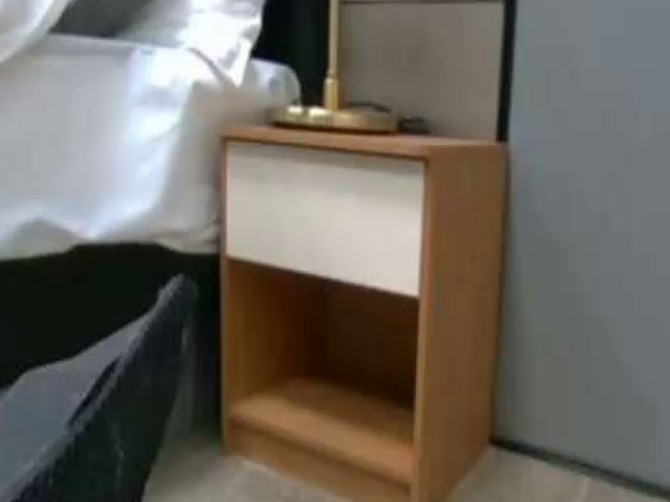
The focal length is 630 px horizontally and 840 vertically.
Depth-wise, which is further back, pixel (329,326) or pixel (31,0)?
Farther: pixel (329,326)
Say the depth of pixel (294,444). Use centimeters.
That's 101.7 cm.
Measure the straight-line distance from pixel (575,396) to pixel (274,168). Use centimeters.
Around 57.2 cm, point to point.
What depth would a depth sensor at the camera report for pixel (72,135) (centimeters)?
Its depth is about 83.2 cm.
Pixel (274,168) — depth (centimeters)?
Somewhere near 95.0 cm.
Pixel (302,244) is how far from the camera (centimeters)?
It's roughly 93.4 cm from the lens.
